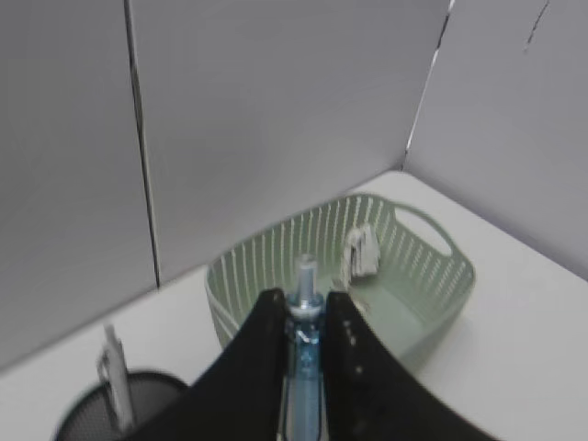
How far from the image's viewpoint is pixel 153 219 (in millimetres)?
412

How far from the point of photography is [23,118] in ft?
0.965

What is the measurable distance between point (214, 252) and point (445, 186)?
1.123ft

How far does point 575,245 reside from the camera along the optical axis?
529 millimetres

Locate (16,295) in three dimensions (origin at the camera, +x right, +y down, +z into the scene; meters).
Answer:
(-0.217, 0.072, 0.358)

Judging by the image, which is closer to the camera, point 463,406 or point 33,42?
point 33,42

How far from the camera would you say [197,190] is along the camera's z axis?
42.9 centimetres

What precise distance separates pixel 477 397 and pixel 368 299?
0.128 metres

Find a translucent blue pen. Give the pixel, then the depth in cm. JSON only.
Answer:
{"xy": [303, 367], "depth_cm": 10.0}

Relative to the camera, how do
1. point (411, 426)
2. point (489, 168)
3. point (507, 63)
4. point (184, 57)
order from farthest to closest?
point (489, 168)
point (507, 63)
point (184, 57)
point (411, 426)

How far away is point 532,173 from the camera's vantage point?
0.540 metres

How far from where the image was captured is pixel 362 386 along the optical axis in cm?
7.5

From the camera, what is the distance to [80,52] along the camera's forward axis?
0.971ft

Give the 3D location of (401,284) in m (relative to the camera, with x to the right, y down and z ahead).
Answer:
(0.111, 0.082, 0.463)

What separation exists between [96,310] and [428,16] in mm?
473

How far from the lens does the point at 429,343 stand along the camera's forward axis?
36.6 cm

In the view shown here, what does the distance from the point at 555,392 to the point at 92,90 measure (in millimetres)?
452

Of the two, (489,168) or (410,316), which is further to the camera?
(489,168)
